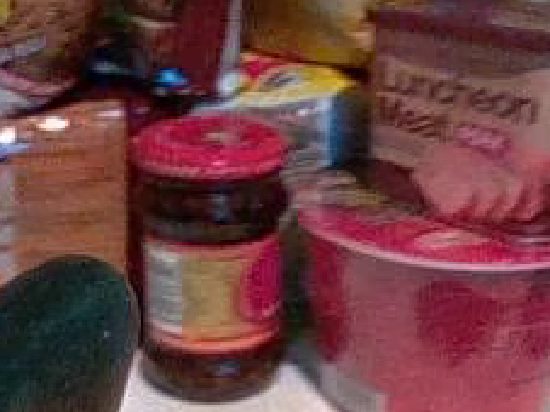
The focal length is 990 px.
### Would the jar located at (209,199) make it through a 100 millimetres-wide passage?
yes

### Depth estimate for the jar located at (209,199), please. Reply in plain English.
The range from the camera to the jar located at (209,199) is 372 millimetres.

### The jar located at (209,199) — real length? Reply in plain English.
The longest visible dimension of the jar located at (209,199) is 114 millimetres.

